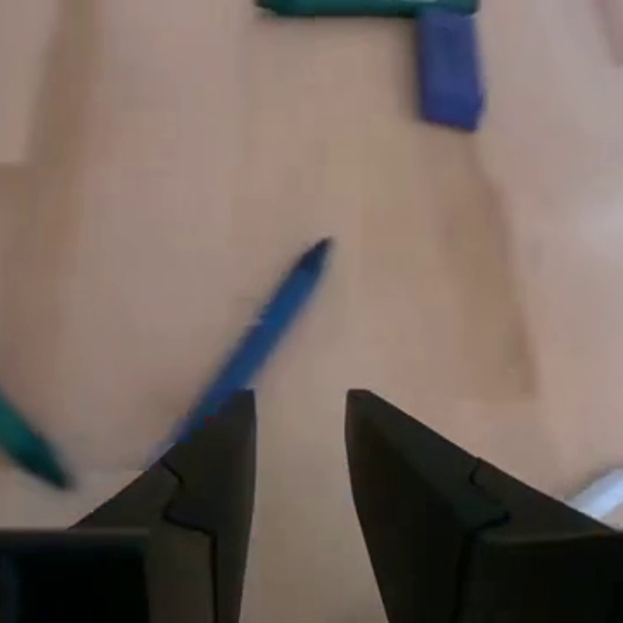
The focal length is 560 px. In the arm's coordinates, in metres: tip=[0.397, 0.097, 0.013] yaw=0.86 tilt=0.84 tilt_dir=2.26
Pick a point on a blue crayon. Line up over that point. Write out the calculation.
Blue crayon: at (251, 346)
Where the gripper would land: (280, 441)
Error right in the picture: about -0.008 m
Error up in the picture: about 0.021 m
Picture right, in the arm's axes = (cos(yaw), sin(yaw)) = (cos(0.86), sin(0.86)) = (0.652, 0.758)
Picture up, in the arm's axes = (-sin(yaw), cos(yaw)) = (-0.758, 0.652)
Move = error right * picture right + error up * picture up = -0.008 * (0.652, 0.758) + 0.021 * (-0.758, 0.652) = (-0.021, 0.008) m
Target = tip + move = (0.397, 0.097) + (-0.021, 0.008) = (0.376, 0.105) m
Length of the move = sqrt((-0.021)^2 + 0.008^2) = 0.022 m
Lined up already (within 0.02 m)? 0.022 >= 0.02, so no
